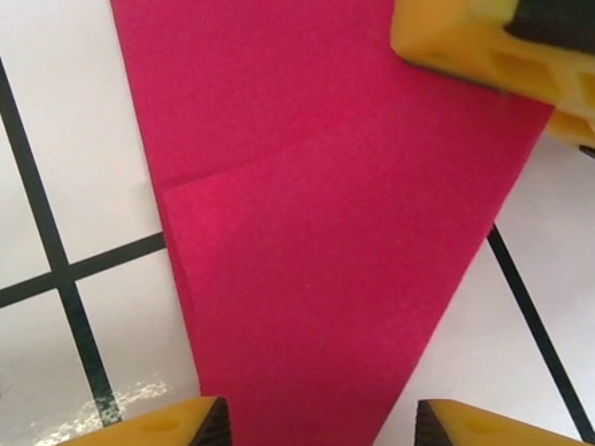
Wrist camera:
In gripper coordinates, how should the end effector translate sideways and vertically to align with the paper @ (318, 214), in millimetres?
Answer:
Left by 1 mm, then up by 24 mm.
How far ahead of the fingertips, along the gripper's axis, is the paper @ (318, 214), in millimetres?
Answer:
36 mm.
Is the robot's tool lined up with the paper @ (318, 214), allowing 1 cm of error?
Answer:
No.
